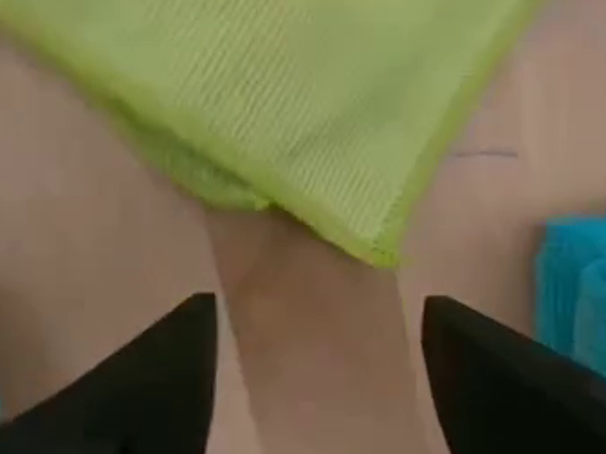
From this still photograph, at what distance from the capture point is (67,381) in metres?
0.136

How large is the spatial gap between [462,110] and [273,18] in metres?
0.059

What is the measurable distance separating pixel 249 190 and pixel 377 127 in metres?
0.040

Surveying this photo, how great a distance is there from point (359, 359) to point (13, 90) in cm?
11.1

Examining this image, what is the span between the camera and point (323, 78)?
0.494 ft

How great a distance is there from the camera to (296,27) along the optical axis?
0.147 metres

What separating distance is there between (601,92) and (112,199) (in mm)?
145

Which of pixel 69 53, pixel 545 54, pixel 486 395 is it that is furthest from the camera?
pixel 545 54

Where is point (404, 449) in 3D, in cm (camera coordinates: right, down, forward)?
(2.9, 6.4, 17.0)

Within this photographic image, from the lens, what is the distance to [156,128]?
5.34 inches

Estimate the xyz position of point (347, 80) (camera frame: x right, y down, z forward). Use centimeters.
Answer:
(1.1, -3.8, 15.3)

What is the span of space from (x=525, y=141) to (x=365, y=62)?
55 millimetres

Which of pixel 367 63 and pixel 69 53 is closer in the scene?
pixel 69 53

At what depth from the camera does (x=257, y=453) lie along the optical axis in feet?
0.507

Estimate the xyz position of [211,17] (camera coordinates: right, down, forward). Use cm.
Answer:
(-2.2, -5.1, 13.9)

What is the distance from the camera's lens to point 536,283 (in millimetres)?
180

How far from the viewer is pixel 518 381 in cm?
7.6

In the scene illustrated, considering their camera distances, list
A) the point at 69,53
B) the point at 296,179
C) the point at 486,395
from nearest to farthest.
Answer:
the point at 486,395
the point at 69,53
the point at 296,179

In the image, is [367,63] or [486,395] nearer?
[486,395]

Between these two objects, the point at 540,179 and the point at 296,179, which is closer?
the point at 296,179

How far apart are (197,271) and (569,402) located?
0.311ft

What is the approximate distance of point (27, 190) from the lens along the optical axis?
0.129 metres

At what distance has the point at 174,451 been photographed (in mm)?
78
